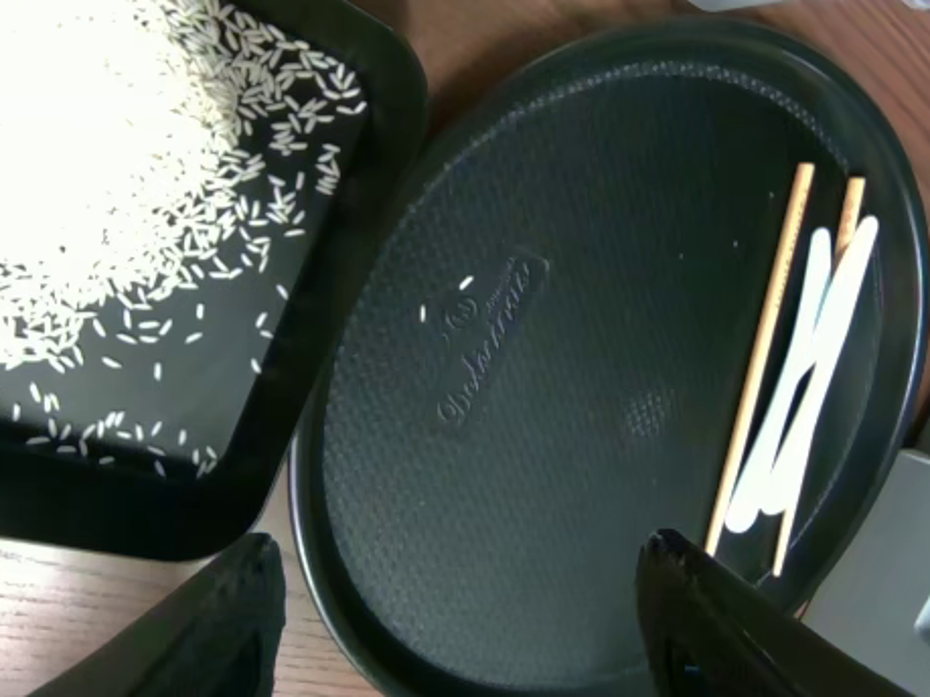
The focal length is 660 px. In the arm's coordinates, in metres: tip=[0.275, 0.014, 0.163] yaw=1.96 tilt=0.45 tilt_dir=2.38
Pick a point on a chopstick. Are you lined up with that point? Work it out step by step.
Chopstick: pixel (797, 201)
Where the gripper would land: (277, 307)
Offset right in the image ≈ 0.256 m
Offset up in the image ≈ 0.033 m
Image right, in the arm's axes = (cos(yaw), sin(yaw)) = (cos(1.96), sin(1.96)) = (-0.379, 0.925)
Image up, in the arm's axes = (-sin(yaw), cos(yaw)) = (-0.925, -0.379)
Move = offset right × image right + offset up × image up = 0.256 × (-0.379, 0.925) + 0.033 × (-0.925, -0.379) = (-0.128, 0.224) m
Target = tip + move = (0.275, 0.014) + (-0.128, 0.224) = (0.147, 0.238) m
Distance to move = √((-0.128)² + 0.224²) = 0.258 m
Lined up (within 0.02 m)? 0.258 ≥ 0.02, so no
